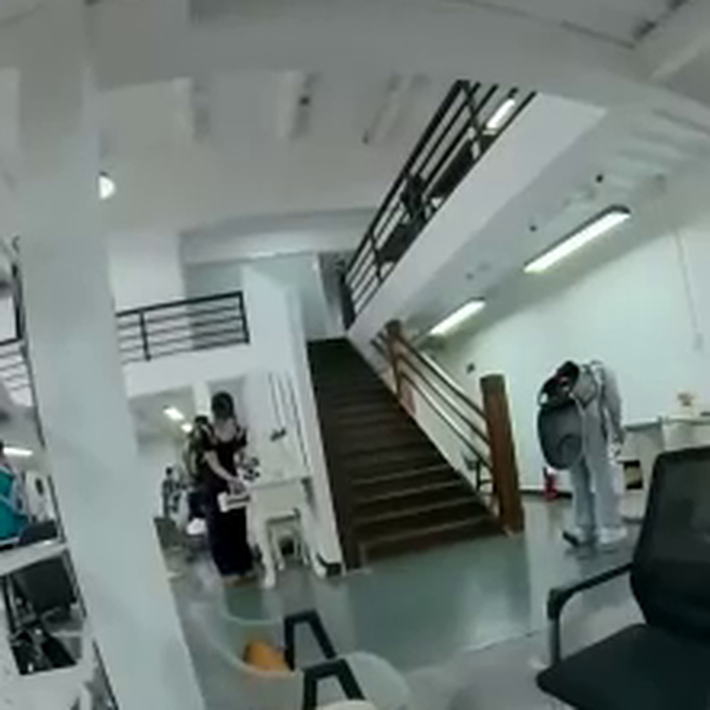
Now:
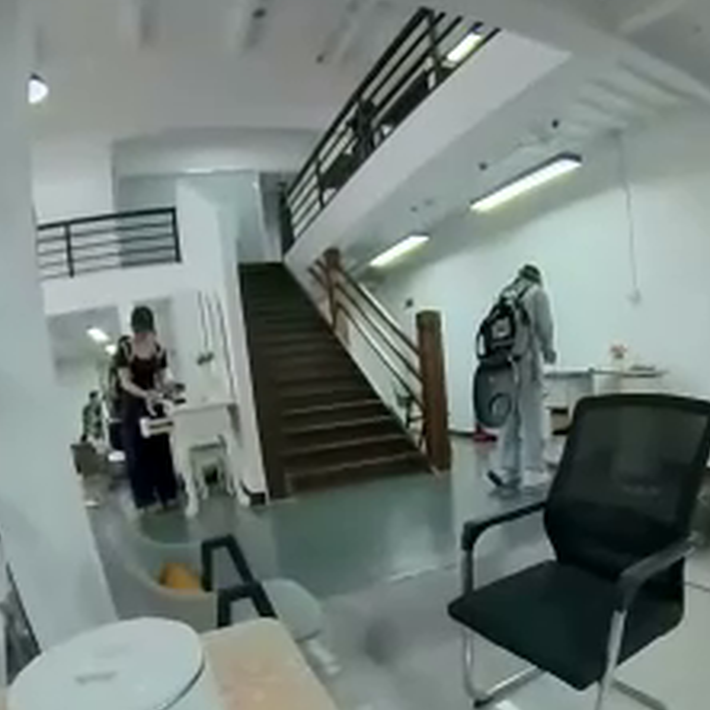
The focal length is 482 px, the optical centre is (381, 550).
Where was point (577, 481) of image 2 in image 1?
[660, 538]
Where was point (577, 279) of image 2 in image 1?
[636, 330]
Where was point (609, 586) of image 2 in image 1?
[707, 651]
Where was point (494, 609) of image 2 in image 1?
[584, 678]
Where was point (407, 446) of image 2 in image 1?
[479, 509]
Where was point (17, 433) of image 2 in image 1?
[102, 511]
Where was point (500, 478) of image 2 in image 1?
[576, 537]
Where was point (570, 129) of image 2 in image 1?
[615, 182]
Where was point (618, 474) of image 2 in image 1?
[699, 525]
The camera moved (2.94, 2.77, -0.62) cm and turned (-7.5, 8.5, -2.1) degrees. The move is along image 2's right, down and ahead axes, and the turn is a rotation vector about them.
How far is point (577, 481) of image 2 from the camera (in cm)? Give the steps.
Same point in image 1: (660, 538)
Lens distortion: too large to triangulate
Estimated depth ≈ 135.0 cm
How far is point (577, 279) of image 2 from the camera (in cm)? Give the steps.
Same point in image 1: (636, 330)
Lens distortion: too large to triangulate
Estimated depth ≈ 342.1 cm
